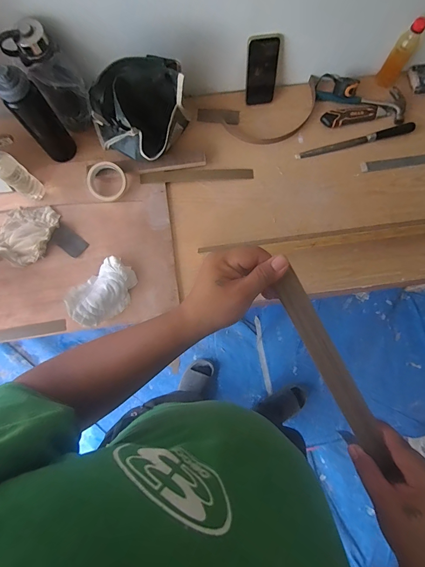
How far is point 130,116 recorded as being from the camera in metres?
0.736

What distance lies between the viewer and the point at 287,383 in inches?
53.47

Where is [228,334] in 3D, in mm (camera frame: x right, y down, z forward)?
(69, 220, 1382)

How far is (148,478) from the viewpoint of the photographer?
225 millimetres

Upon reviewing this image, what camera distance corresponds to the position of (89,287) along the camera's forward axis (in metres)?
0.791

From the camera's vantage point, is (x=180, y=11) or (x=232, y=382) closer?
(x=180, y=11)

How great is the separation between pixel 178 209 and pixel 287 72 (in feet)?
1.578

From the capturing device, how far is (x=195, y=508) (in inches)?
8.61

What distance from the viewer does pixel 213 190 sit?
872 millimetres

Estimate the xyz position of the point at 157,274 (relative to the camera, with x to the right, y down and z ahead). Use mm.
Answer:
(-141, -24, 823)

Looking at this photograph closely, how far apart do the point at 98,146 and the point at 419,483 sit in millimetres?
967

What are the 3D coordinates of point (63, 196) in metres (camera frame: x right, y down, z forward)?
(-0.397, -0.231, 0.854)

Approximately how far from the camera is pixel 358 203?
84.2 cm

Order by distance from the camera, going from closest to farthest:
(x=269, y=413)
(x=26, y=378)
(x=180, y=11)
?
(x=26, y=378) → (x=180, y=11) → (x=269, y=413)

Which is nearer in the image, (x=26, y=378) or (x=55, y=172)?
(x=26, y=378)

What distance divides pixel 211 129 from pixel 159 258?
0.395 m

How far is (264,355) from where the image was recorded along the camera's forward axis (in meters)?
1.374

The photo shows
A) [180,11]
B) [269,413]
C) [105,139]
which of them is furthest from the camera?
[269,413]

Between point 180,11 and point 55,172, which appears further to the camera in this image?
point 55,172

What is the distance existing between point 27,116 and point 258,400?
1.226m

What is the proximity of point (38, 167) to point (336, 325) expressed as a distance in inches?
49.69

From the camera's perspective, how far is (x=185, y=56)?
2.663 ft

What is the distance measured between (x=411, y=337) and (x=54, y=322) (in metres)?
1.406
